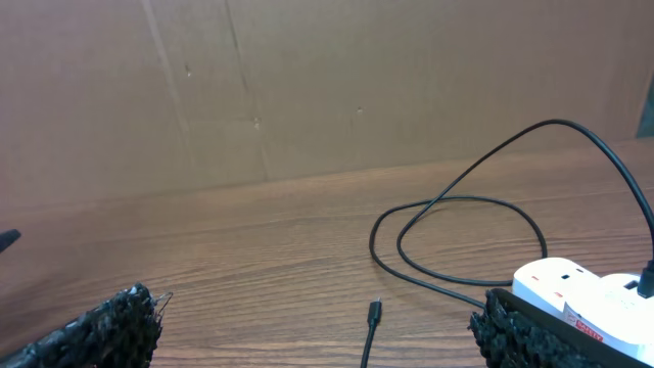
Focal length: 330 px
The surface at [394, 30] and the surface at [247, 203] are 15.1 inches apart.
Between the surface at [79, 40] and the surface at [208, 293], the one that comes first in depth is the surface at [208, 293].
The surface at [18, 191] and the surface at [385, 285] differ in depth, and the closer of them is the surface at [385, 285].
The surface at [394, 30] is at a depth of 21.3 inches.
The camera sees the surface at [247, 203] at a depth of 23.1 inches.
